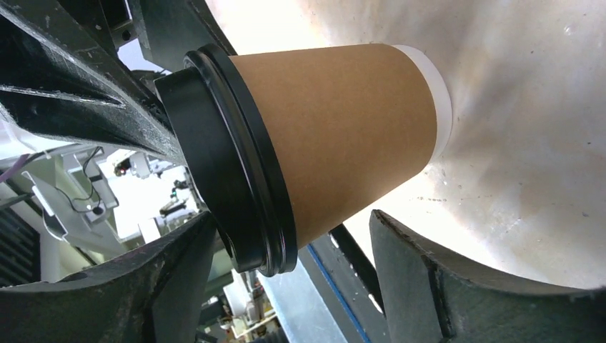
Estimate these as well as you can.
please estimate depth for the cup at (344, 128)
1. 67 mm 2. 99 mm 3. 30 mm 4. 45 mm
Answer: 2.
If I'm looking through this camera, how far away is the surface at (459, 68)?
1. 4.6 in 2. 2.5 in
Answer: 1.
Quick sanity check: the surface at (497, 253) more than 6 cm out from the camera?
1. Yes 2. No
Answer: 1.
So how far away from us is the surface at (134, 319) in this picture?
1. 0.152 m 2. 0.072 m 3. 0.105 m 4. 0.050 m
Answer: 2.
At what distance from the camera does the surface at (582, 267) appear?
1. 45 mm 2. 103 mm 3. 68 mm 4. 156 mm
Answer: 2.
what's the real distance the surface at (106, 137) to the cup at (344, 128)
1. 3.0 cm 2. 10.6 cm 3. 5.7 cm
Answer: 2.
